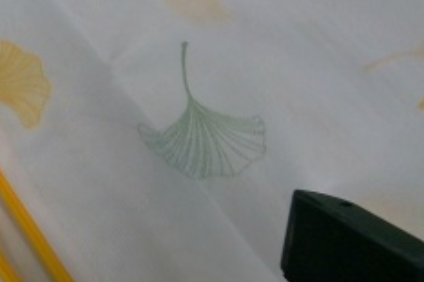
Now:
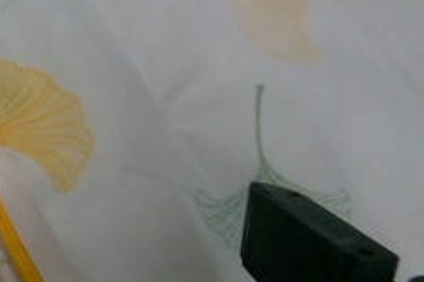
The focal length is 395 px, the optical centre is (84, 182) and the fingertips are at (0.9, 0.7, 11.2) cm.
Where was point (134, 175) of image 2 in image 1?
[87, 115]
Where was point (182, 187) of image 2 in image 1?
[127, 123]
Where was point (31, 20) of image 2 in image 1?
out of view
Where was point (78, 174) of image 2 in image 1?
[41, 112]
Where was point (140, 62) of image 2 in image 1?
[87, 31]
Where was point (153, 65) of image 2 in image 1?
[97, 33]
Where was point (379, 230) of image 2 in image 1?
[292, 146]
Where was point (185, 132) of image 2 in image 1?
[126, 82]
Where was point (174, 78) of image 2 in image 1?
[116, 42]
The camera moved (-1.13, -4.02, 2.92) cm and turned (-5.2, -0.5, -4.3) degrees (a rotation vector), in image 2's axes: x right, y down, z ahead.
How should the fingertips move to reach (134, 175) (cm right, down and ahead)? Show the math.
Match in image 1: (87, 115)
Lens distortion: small
Corrected for the turn = (87, 115) rotated by (5.2, 0.5, 4.3) degrees = (97, 78)
Disparity in y = 78 - 175 = -97 px
Pixels from centre = 78 - 182 = -104 px
Depth = (focal length * move down - pixels from centre * move ahead) / disparity = (395 * (-4.02) - (-104) * 2.92) / (-97) = (-1587.9 - (-303.68)) / (-97) = -1284.22 / (-97) = 13.2 cm
Right of the camera = (x - centre x) * depth / focal length = (134 - 84) * 13.2 / 395 = 1.7 cm
Down from the camera = (y - centre y) * depth / focal length = (175 - 182) * 13.2 / 395 = -0.2 cm
Offset = (right, down, depth) - fingertips = (1.7, -0.2, 13.2) - (0.9, 0.7, 11.2) = (0.8, -0.9, 2.0) cm
If I closed now, would that point be between the fingertips? no
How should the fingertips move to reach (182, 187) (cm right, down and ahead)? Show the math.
Match in image 1: (127, 123)
Lens distortion: small
Corrected for the turn = (127, 123) rotated by (5.2, 0.5, 4.3) degrees = (137, 89)
Disparity in y = 89 - 187 = -98 px
Pixels from centre = 89 - 182 = -93 px
Depth = (focal length * move down - pixels from centre * move ahead) / disparity = (395 * (-4.02) - (-93) * 2.92) / (-98) = (-1587.9 - (-271.56)) / (-98) = -1316.34 / (-98) = 13.4 cm
Right of the camera = (x - centre x) * depth / focal length = (182 - 84) * 13.4 / 395 = 3.3 cm
Down from the camera = (y - centre y) * depth / focal length = (187 - 182) * 13.4 / 395 = 0.2 cm
Offset = (right, down, depth) - fingertips = (3.3, 0.2, 13.4) - (0.9, 0.7, 11.2) = (2.4, -0.5, 2.2) cm
If I closed now, would that point be between the fingertips? no
